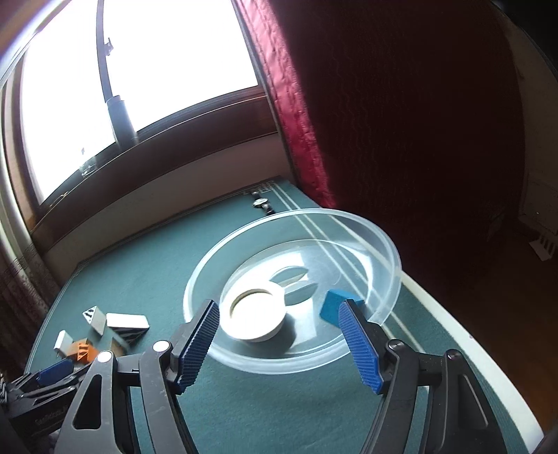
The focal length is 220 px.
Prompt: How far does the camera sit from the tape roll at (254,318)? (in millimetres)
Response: I'd say 189 mm.

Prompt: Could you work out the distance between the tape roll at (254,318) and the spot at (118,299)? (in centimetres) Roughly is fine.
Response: Around 29 cm, point to point.

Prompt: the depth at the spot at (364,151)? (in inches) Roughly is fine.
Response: Its depth is about 13 in.

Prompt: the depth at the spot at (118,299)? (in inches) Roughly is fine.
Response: Somewhere near 12 in.

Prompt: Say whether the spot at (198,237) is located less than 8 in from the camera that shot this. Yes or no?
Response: No

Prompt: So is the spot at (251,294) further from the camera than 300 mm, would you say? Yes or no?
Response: No

